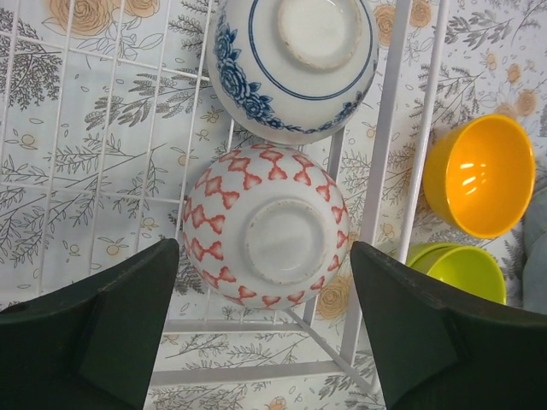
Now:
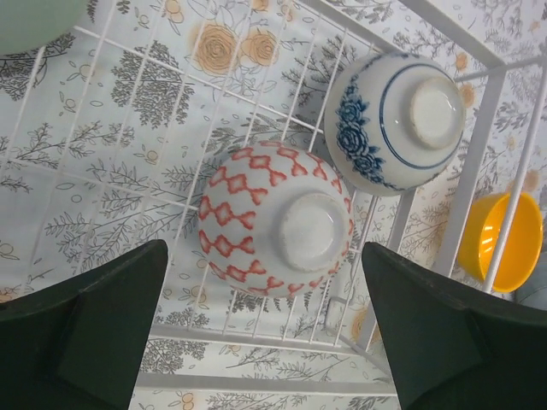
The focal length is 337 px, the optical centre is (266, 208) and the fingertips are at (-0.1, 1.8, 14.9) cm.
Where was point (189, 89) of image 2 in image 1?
[56, 58]
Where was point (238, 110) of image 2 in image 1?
[122, 74]
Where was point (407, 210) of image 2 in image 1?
[338, 156]
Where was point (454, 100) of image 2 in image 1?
[343, 2]
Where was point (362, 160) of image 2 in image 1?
[249, 102]
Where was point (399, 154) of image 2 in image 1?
[285, 85]
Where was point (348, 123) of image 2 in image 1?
[223, 61]
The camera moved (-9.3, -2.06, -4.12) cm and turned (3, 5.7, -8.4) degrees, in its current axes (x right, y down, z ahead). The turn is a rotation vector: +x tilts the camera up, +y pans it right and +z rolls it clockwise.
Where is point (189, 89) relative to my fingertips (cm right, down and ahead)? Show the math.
Match in image 1: (56, 58)
Lens distortion: small
Without the rotation = (56, 58) rotated by (-3, -5.7, 8.4) degrees = (37, 37)
Parallax in x = 37 − 189 = -152 px
Pixels from centre = 37 − 266 = -229 px
Depth = (focal length × move right − pixels from centre × move ahead) / parallax = (337 × (-9.3) − (-229) × (-4.12)) / (-152) = (-3134.1 − 943.48) / (-152) = -4077.58 / (-152) = 26.8 cm
Right of the camera = (x − centre x) × depth / focal length = (189 − 266) × 26.8 / 337 = -6.1 cm
Down from the camera = (y − centre y) × depth / focal length = (89 − 208) × 26.8 / 337 = -9.5 cm
From the fingertips = (right, down, depth) − fingertips = (-6.1, -9.5, 26.8) − (-0.1, 1.8, 14.9) = (-6.0, -11.3, 11.9) cm
Between the fingers? no
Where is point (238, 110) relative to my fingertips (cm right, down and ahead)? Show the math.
Match in image 1: (122, 74)
Lens distortion: small
Without the rotation = (122, 74) rotated by (-3, -5.7, 8.4) degrees = (105, 66)
Parallax in x = 105 − 238 = -133 px
Pixels from centre = 105 − 266 = -161 px
Depth = (focal length × move right − pixels from centre × move ahead) / parallax = (337 × (-9.3) − (-161) × (-4.12)) / (-133) = (-3134.1 − 663.32) / (-133) = -3797.42 / (-133) = 28.6 cm
Right of the camera = (x − centre x) × depth / focal length = (238 − 266) × 28.6 / 337 = -2.4 cm
Down from the camera = (y − centre y) × depth / focal length = (110 − 208) × 28.6 / 337 = -8.3 cm
From the fingertips = (right, down, depth) − fingertips = (-2.4, -8.3, 28.6) − (-0.1, 1.8, 14.9) = (-2.3, -10.1, 13.7) cm
Between the fingers? no
